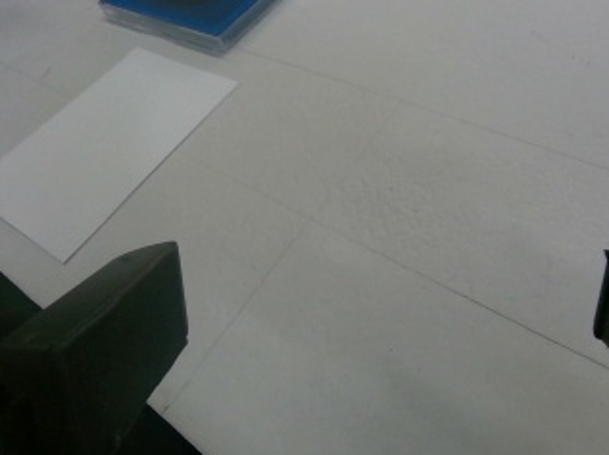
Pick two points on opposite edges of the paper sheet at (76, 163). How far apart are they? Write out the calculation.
Physical size: about 14.6 cm
Endpoints: (14, 225), (176, 64)
Apparent size = sqrt((176 - 14)^2 + (225 - 64)^2) = 228 px
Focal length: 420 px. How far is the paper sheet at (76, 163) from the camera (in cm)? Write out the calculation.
Distance = focal length * physical size / apparent size = 420 * 14.6 / 228 = 26.9 cm
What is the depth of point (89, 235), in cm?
22.7
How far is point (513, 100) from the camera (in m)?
0.233
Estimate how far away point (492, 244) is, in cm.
19.1
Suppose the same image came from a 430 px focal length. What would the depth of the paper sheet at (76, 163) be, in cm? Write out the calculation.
Distance = focal length * physical size / apparent size = 430 * 14.6 / 228 = 27.5 cm
